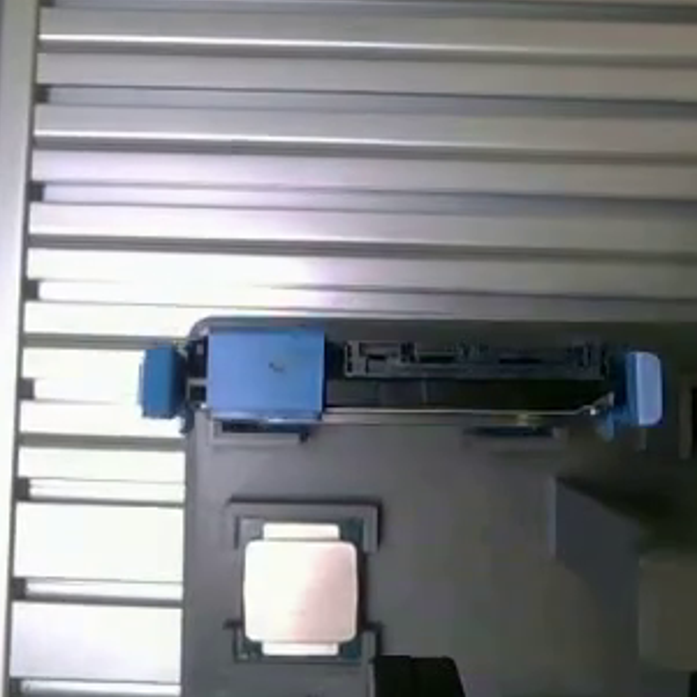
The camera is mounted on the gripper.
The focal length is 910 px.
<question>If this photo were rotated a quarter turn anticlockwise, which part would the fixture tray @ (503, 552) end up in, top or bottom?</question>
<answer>Top</answer>
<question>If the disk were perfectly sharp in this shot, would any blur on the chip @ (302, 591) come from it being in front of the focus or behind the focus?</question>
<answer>Behind the focus</answer>
